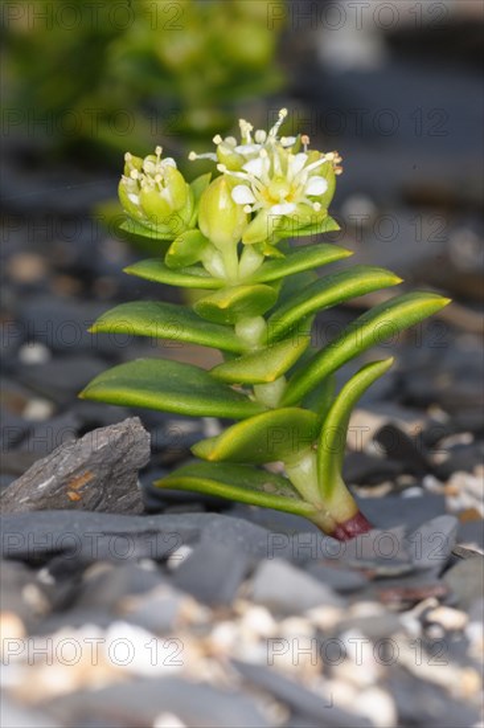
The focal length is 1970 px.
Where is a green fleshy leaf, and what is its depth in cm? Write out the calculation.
Location: (169, 389)
Edge pixels: (94, 379), (263, 408)
Span in pixels = √((263 - 94)² + (408 - 379)²) = 171 px
Physical span ≈ 1.8 cm
Depth = focal length · physical span / span in pixels = 1970 · 1.8 / 171 = 20.7 cm
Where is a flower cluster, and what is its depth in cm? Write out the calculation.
Location: (238, 191)
Edge pixels: (122, 199), (333, 180)
Span in pixels = √((333 - 122)² + (199 - 180)²) = 212 px
Physical span ≈ 2.2 cm
Depth = focal length · physical span / span in pixels = 1970 · 2.2 / 212 = 20.4 cm
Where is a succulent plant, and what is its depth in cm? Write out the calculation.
Location: (255, 320)
Edge pixels: (220, 138), (291, 511)
Span in pixels = √((291 - 220)² + (511 - 138)²) = 380 px
Physical span ≈ 4.0 cm
Depth = focal length · physical span / span in pixels = 1970 · 4.0 / 380 = 20.7 cm
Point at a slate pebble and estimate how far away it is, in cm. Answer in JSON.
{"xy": [290, 596], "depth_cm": 18.6}
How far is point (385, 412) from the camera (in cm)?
27.1
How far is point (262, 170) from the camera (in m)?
0.202
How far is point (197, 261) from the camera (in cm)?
20.9
